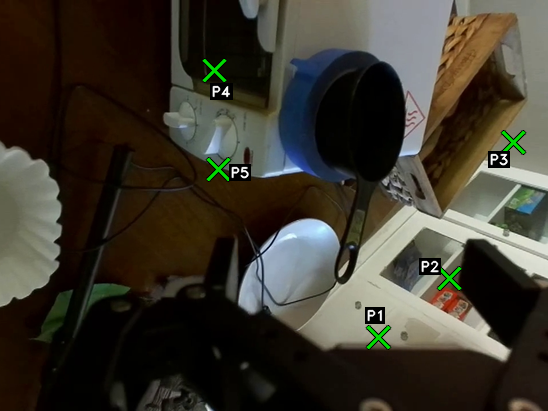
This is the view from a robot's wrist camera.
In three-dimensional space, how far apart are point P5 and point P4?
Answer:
approx. 0.19 m
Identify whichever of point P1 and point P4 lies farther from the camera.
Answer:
point P1
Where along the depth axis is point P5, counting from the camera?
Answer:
approx. 0.56 m
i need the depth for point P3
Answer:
approx. 2.18 m
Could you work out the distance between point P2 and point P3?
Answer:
approx. 0.79 m
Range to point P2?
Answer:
approx. 2.04 m
